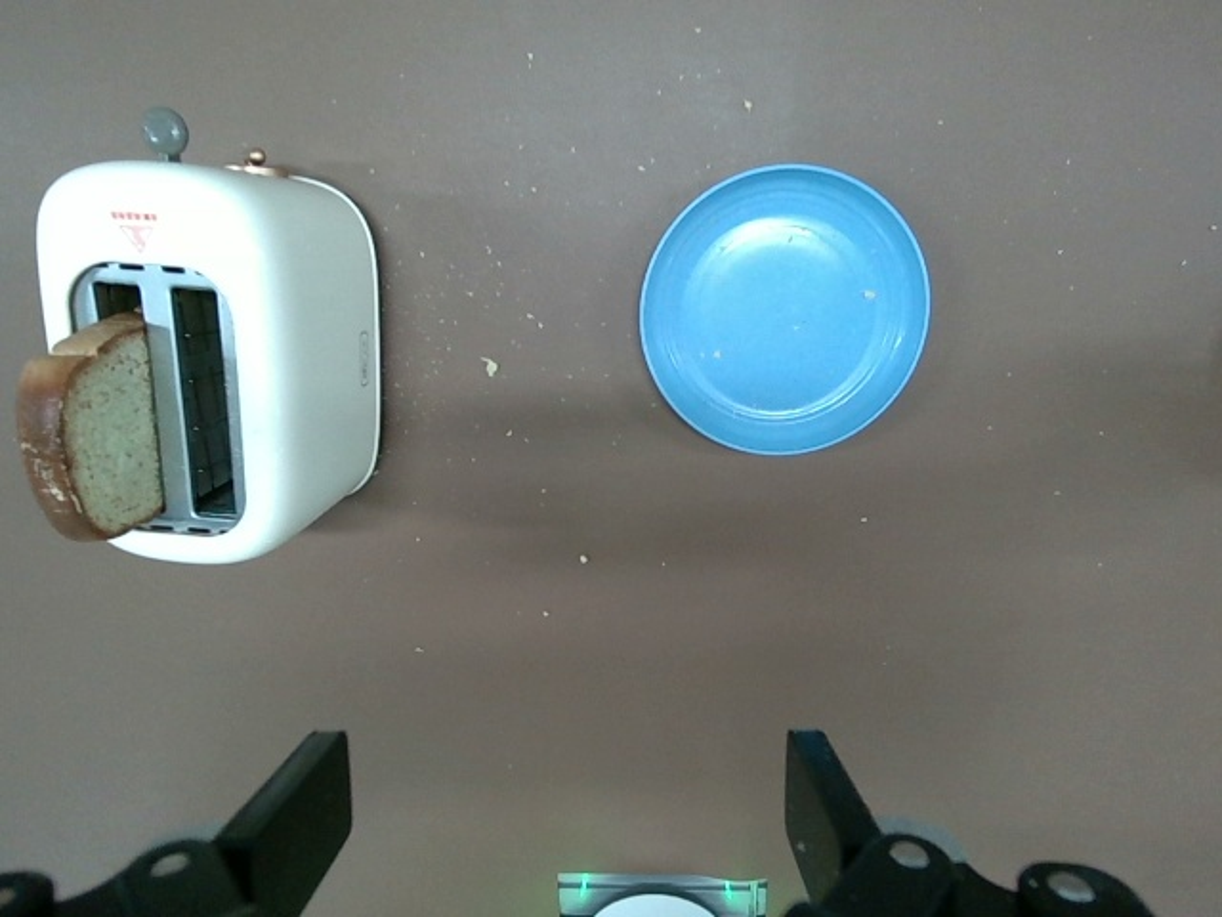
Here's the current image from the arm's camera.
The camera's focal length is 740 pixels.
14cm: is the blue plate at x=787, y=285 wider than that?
Yes
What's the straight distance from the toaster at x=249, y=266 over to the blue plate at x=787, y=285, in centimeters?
About 34.1cm
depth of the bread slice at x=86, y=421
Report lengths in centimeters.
About 35.3cm
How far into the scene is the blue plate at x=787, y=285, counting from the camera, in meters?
About 0.520m
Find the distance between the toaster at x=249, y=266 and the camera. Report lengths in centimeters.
About 38.2cm
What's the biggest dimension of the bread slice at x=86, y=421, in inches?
About 4.0in
